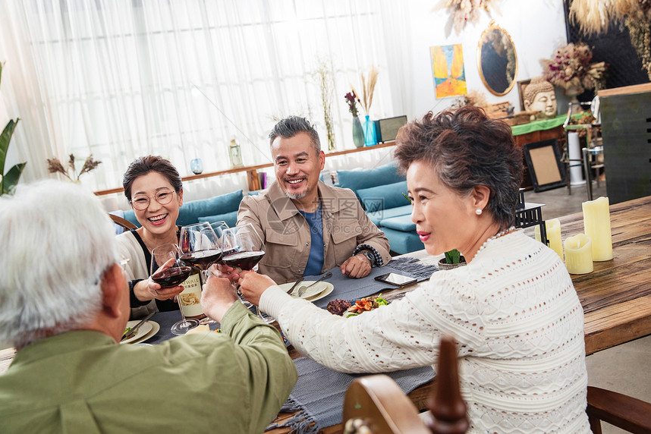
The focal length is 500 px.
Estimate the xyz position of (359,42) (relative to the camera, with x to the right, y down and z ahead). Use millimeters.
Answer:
(426, -2196, 6319)

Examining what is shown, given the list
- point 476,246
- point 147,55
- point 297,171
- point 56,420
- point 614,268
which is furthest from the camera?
point 147,55

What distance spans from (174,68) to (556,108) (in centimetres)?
584

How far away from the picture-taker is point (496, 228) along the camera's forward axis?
3.84ft

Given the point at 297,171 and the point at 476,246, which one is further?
the point at 297,171

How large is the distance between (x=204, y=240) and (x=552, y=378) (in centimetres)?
95

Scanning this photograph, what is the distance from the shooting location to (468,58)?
7397 millimetres

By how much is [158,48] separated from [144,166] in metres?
3.88

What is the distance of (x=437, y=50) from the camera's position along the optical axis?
7.15m

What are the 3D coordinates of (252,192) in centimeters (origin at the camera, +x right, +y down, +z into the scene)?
(-77, -26, 529)

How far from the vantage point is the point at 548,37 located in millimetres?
7916

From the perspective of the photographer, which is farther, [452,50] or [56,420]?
[452,50]

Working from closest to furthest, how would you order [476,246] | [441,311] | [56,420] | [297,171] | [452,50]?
[56,420] < [441,311] < [476,246] < [297,171] < [452,50]

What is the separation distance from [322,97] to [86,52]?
2634 mm

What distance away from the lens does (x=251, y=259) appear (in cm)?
141

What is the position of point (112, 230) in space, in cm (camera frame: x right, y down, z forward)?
(-36, 2, 84)

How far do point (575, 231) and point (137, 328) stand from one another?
1.82 metres

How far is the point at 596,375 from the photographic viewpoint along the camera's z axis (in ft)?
8.61

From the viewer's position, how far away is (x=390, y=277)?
1872 millimetres

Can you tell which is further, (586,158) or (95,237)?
(586,158)

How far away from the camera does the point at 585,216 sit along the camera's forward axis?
6.03 feet

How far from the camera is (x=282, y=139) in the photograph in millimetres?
2422

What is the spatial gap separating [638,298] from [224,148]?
489 cm
